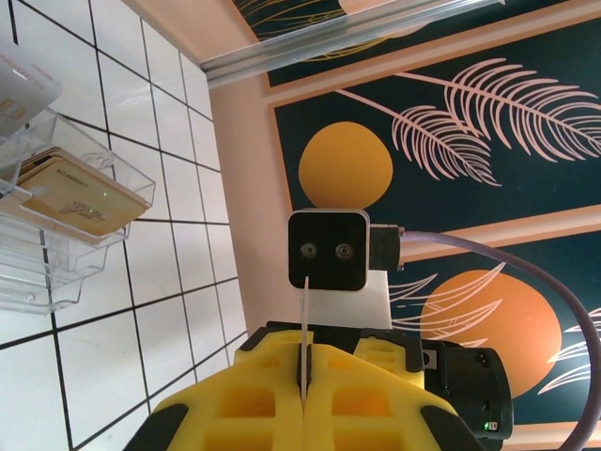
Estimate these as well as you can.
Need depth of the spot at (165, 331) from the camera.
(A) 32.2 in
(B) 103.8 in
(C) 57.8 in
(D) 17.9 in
D
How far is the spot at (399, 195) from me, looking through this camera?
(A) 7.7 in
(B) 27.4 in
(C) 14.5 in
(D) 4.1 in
B
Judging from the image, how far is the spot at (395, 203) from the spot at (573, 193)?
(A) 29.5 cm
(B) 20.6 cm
A
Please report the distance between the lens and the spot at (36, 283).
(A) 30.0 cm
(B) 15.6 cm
A
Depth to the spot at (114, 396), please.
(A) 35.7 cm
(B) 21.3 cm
A
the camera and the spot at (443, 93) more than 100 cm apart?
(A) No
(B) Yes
A
